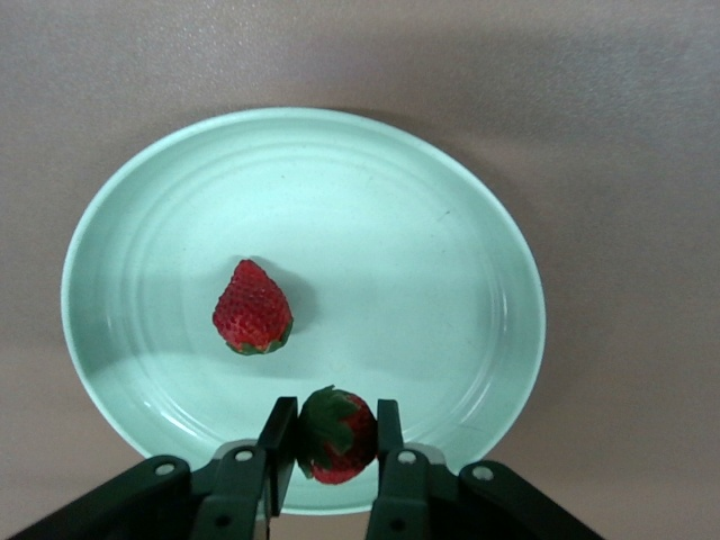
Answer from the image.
For the pale green plate seen at column 403, row 267, the stationary target, which direction must the red strawberry seen at column 253, row 317 be moved horizontally in the image?
Right
Would the red strawberry seen at column 253, row 317 be narrow enough to fit between fingers spread 1 cm apart? Write 1 for yes and 0 for no.
0
